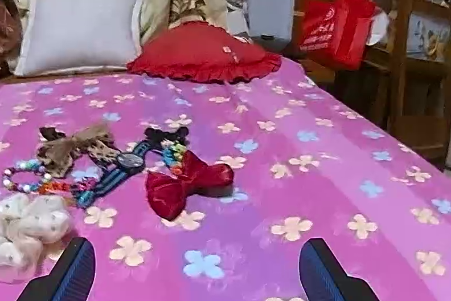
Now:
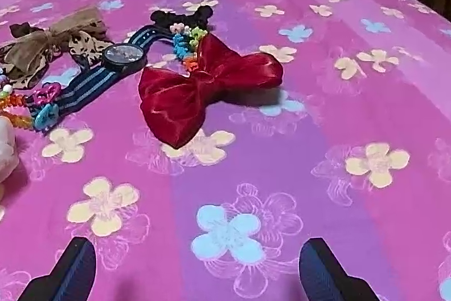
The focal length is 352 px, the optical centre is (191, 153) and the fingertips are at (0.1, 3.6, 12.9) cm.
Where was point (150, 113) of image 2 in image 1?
[153, 200]
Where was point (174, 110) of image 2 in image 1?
[168, 199]
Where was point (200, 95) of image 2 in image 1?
[184, 190]
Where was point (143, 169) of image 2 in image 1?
[151, 232]
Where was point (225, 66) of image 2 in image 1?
[198, 172]
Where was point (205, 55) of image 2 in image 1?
[186, 164]
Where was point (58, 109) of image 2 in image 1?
[93, 194]
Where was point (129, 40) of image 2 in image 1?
[132, 149]
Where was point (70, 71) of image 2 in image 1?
[91, 169]
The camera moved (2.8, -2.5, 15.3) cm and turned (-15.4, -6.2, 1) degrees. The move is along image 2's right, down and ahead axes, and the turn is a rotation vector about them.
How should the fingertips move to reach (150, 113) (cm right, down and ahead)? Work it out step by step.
Match in image 1: (153, 200)
Lens distortion: small
Without the rotation = (153, 200) rotated by (15.4, 6.2, -1) degrees = (191, 105)
Shift in x = 191 − 150 = 41 px
Pixels from centre = 191 − 191 = 0 px
Depth = (focal length × move right − pixels from centre × move ahead) / shift = (352 × 2.8 − 0 × 15.3) / 41 = (985.6 − 0) / 41 = 985.6 / 41 = 24.0 cm
Right of the camera = (x − centre x) × depth / focal length = (150 − 191) × 24.0 / 352 = -2.8 cm
Down from the camera = (y − centre y) × depth / focal length = (113 − 153) × 24.0 / 352 = -2.7 cm
From the fingertips = (right, down, depth) − fingertips = (-2.8, -2.7, 24.0) − (0.1, 3.6, 12.9) = (-2.9, -6.3, 11.1) cm
Would the fingertips close on that exact spot? no
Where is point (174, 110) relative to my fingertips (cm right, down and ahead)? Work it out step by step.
Match in image 1: (168, 199)
Lens distortion: small
Without the rotation = (168, 199) rotated by (15.4, 6.2, -1) degrees = (206, 104)
Shift in x = 206 − 174 = 32 px
Pixels from centre = 206 − 191 = 15 px
Depth = (focal length × move right − pixels from centre × move ahead) / shift = (352 × 2.8 − 15 × 15.3) / 32 = (985.6 − 229.5) / 32 = 756.1 / 32 = 23.6 cm
Right of the camera = (x − centre x) × depth / focal length = (174 − 191) × 23.6 / 352 = -1.1 cm
Down from the camera = (y − centre y) × depth / focal length = (110 − 153) × 23.6 / 352 = -2.9 cm
From the fingertips = (right, down, depth) − fingertips = (-1.1, -2.9, 23.6) − (0.1, 3.6, 12.9) = (-1.2, -6.5, 10.7) cm
Would the fingertips close on that exact spot? no
